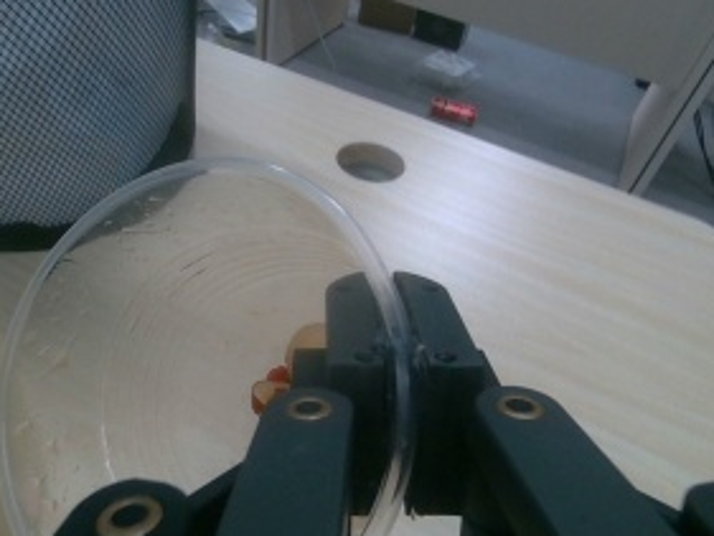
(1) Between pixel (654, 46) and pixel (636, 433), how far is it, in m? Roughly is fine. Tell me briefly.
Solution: Straight-line distance, pixel (636, 433) to pixel (654, 46): 1.33 m.
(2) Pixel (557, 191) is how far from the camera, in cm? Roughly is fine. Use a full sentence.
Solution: Looking through the camera, pixel (557, 191) is about 42 cm away.
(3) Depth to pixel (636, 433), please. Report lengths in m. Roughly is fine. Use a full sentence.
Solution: Measured from the camera, pixel (636, 433) is 0.28 m away.
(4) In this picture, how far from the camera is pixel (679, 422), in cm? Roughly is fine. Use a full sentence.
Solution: Relative to the camera, pixel (679, 422) sits at a depth of 29 cm.
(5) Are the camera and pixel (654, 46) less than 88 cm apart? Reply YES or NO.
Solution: NO
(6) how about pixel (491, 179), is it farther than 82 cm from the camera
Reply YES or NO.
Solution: NO
